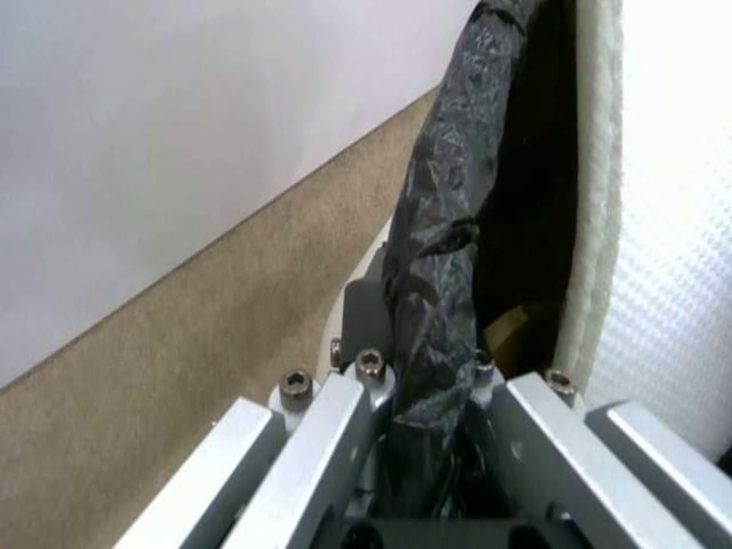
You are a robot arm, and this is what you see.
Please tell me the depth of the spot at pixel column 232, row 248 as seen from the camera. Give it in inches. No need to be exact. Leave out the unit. 18
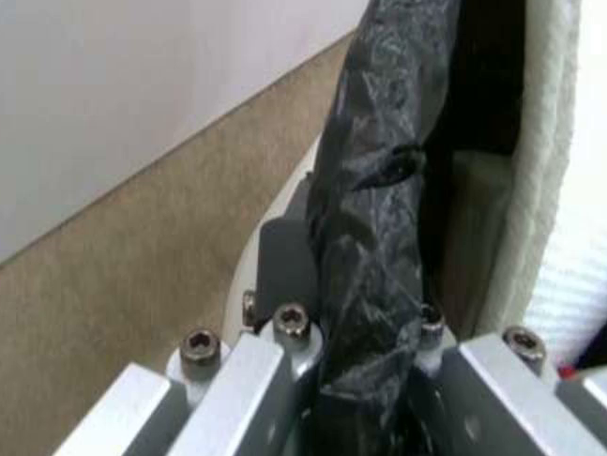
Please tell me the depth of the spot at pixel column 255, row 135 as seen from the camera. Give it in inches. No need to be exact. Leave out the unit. 21
